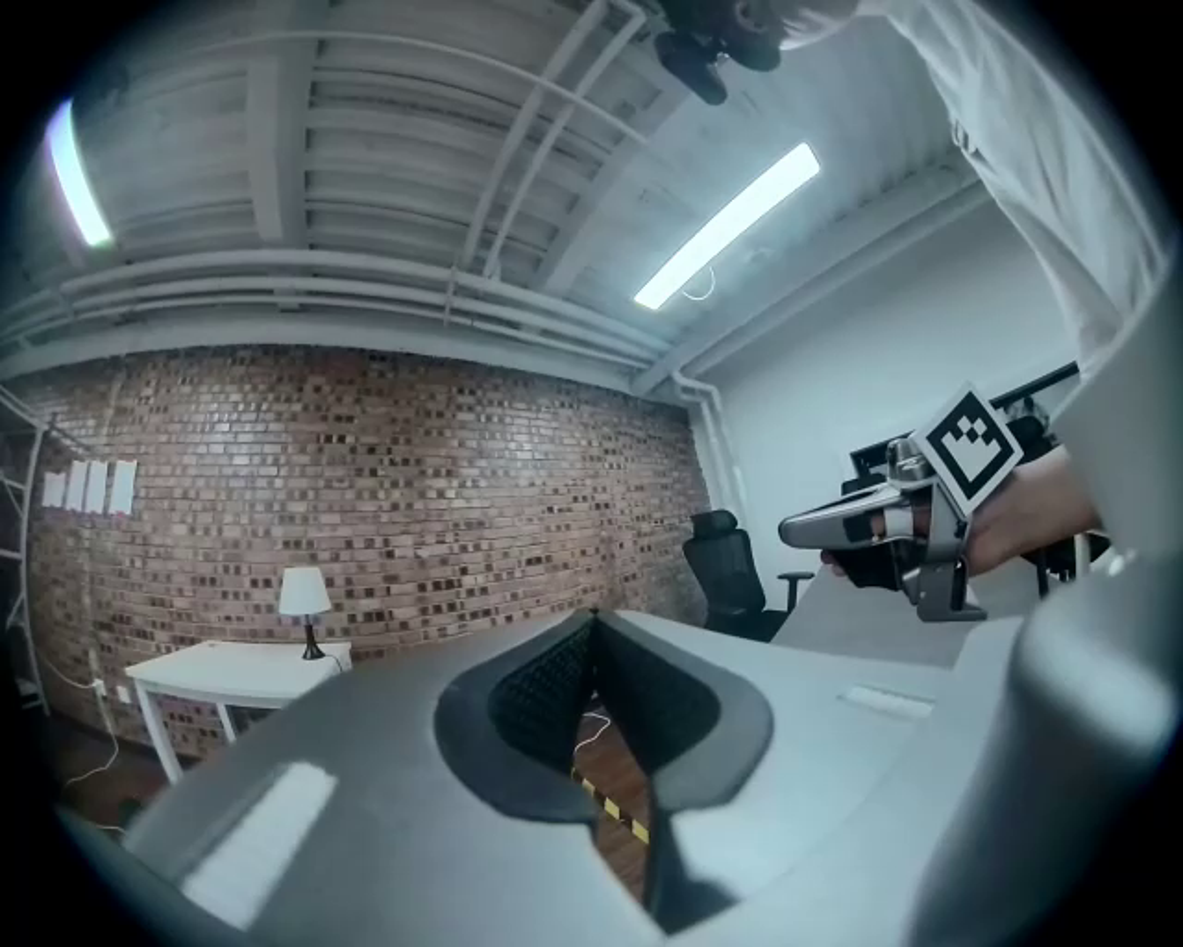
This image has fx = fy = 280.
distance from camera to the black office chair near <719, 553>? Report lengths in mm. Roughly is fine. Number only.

1671

